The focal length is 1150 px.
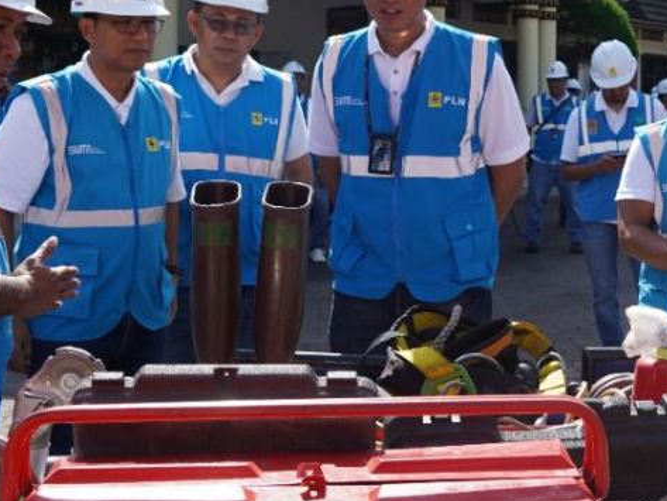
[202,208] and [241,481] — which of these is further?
[202,208]

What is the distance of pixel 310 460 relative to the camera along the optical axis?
1477mm

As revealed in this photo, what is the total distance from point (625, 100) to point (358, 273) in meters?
5.34

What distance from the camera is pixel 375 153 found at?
380cm

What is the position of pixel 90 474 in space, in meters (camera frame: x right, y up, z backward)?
(-0.28, -0.26, -1.39)

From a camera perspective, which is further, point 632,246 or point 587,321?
point 587,321

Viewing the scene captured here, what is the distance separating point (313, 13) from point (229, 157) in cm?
1322

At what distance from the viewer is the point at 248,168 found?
452 cm

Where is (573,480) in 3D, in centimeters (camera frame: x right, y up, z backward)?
(28, -26, -133)

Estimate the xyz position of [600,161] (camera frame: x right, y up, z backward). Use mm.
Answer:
(1894, 628, -7999)

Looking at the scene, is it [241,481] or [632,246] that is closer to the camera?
[241,481]

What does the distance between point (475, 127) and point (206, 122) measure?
47.3 inches

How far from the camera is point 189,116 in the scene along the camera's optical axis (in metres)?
4.52

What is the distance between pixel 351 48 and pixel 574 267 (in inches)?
318

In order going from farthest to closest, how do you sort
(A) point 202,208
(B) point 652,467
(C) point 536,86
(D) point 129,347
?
(C) point 536,86
(D) point 129,347
(A) point 202,208
(B) point 652,467

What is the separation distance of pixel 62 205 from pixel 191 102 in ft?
3.46

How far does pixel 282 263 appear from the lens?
9.16 feet

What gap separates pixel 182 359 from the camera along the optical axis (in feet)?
14.4

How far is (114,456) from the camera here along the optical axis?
4.96 feet

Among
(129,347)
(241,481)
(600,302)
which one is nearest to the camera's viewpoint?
(241,481)

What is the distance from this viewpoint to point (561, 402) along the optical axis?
4.69ft

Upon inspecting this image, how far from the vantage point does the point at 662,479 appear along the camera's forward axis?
1.81 m

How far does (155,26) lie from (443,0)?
965cm
